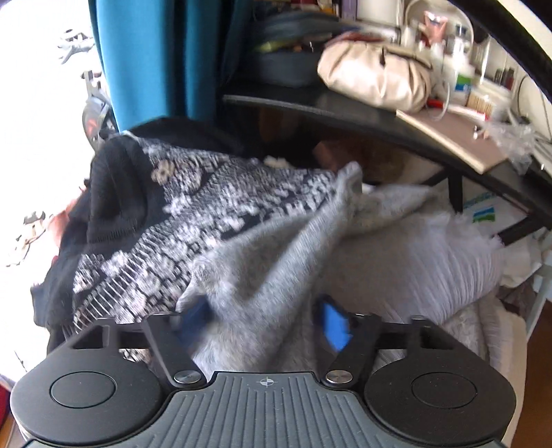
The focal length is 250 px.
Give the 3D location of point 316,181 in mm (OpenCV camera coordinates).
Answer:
(60, -67, 285)

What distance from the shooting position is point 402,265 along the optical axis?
171 millimetres

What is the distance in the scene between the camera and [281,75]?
42.2 cm

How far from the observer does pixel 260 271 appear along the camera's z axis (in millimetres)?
146

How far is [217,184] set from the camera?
0.259m

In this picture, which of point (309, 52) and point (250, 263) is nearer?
point (250, 263)

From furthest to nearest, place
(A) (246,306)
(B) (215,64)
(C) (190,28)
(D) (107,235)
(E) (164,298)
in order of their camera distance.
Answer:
1. (B) (215,64)
2. (C) (190,28)
3. (D) (107,235)
4. (E) (164,298)
5. (A) (246,306)

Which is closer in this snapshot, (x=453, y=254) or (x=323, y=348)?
(x=323, y=348)

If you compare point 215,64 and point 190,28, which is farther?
point 215,64

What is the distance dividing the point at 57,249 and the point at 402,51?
678mm

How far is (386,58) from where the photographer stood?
30.3 cm

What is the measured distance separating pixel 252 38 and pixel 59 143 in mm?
1562

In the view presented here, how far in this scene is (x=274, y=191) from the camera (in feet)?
0.877

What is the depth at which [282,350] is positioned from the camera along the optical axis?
12.9 centimetres

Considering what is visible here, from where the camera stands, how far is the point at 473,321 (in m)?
0.142

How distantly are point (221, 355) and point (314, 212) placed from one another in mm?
105

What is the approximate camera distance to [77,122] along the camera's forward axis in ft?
4.078

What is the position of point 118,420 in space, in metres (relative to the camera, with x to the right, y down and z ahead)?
(-0.030, 0.037, 0.037)

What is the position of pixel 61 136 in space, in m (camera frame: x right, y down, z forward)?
(-1.306, -0.674, 1.187)

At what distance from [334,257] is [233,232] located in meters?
0.075

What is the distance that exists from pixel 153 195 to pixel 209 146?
132 mm

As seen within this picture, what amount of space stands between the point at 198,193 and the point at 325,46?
40.7cm

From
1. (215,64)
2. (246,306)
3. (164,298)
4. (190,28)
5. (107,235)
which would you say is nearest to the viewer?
(246,306)
